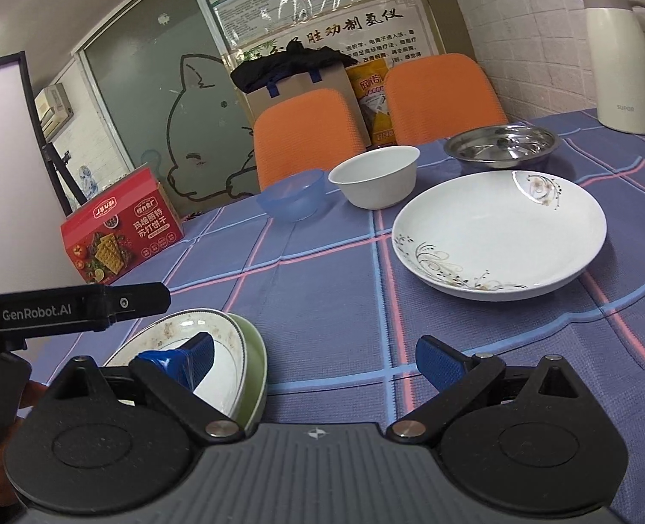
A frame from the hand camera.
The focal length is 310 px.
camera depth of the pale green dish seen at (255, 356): 20.0 cm
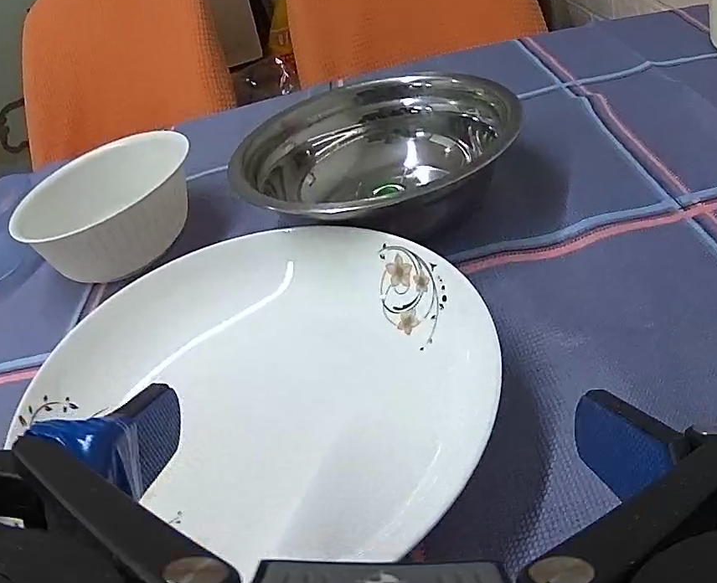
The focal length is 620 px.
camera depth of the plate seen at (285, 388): 23.0 cm
